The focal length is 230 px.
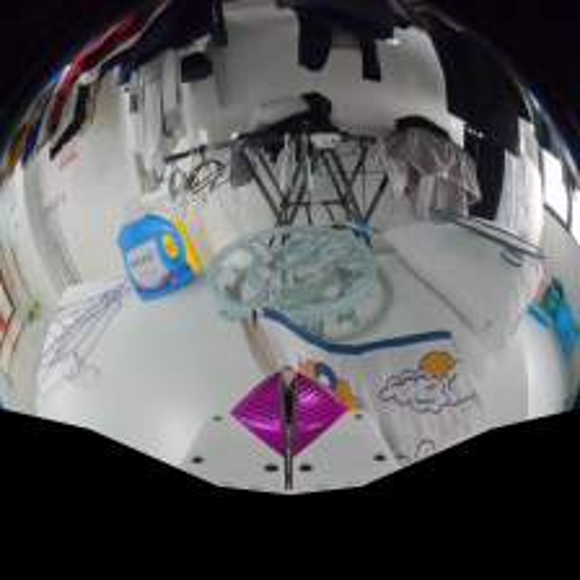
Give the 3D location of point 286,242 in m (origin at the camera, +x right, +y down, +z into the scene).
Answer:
(-0.010, -0.109, 0.518)

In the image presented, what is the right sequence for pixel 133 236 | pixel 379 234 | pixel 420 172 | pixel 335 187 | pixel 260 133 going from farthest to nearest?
pixel 335 187, pixel 260 133, pixel 420 172, pixel 379 234, pixel 133 236

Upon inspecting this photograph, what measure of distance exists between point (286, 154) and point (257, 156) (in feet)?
1.713

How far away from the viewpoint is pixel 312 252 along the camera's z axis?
18.48 inches

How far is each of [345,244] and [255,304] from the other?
0.786 ft

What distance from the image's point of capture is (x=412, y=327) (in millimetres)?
349

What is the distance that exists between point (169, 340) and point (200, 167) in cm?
77.0

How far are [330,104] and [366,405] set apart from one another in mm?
1231

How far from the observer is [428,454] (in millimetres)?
170

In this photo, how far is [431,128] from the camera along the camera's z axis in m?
0.736

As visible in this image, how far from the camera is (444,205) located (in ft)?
2.780

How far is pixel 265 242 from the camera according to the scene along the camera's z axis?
51.5 cm

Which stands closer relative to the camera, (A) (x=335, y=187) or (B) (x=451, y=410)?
(B) (x=451, y=410)

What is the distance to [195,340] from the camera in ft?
1.182

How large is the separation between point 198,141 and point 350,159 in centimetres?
95.5

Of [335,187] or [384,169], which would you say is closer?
[384,169]

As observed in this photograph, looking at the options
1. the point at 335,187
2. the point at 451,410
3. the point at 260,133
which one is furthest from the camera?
the point at 335,187

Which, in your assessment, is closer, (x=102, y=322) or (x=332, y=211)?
(x=102, y=322)

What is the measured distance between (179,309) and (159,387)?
0.186 meters

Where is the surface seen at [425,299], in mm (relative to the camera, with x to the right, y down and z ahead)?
(278, 20, 405)

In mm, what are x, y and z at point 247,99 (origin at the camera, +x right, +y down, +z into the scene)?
(-262, -1153, 987)

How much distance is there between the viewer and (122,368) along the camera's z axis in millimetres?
300

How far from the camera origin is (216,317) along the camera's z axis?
40.6 cm
